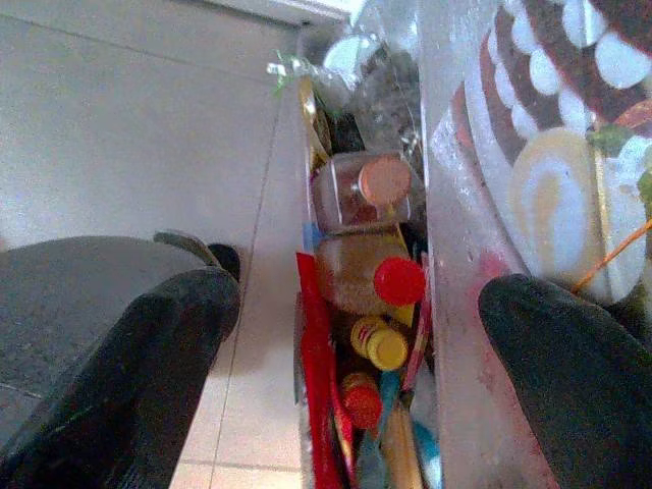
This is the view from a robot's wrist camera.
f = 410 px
Prompt: Depth to pixel (254, 68), please.
Response: 61.4 cm

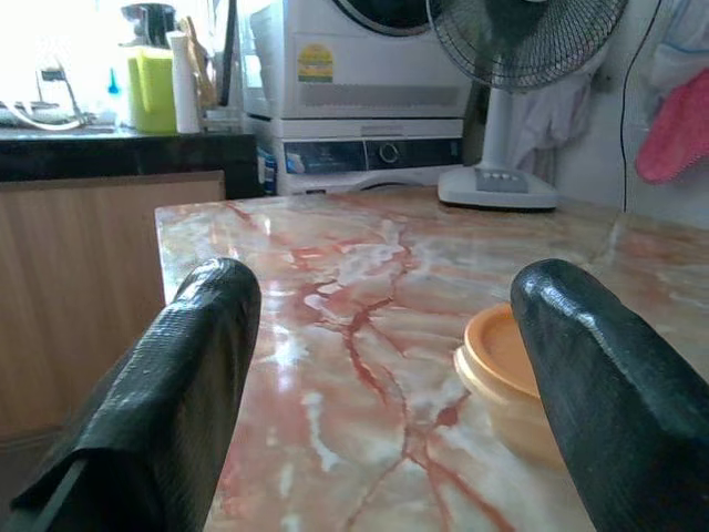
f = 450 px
Prompt: Depth to pixel (70, 310), please.
Response: 107.6 cm

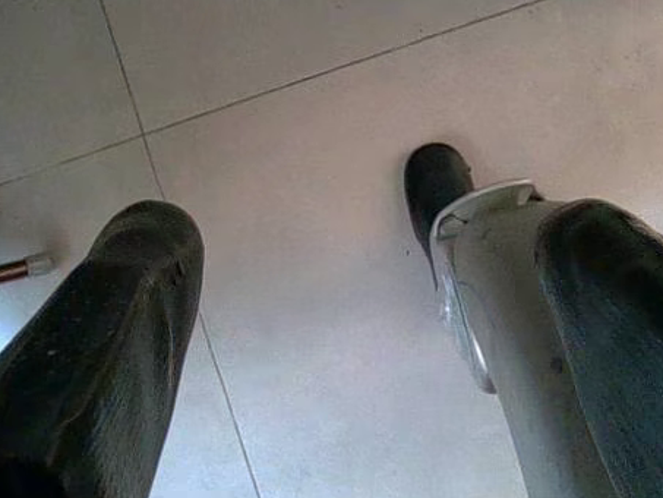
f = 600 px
Prompt: Depth to pixel (113, 60), please.
Response: 63.7 cm

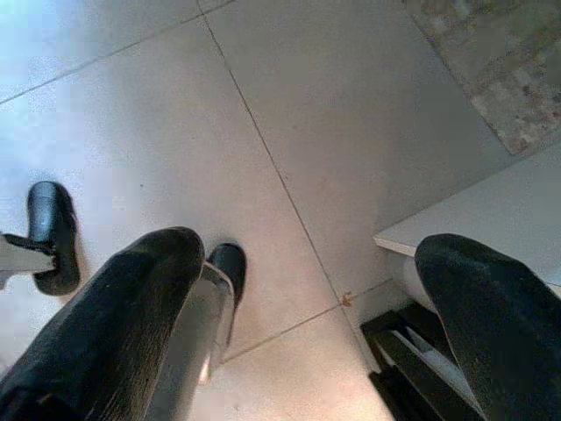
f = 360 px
Prompt: Depth to pixel (178, 128), please.
Response: 59.8 cm

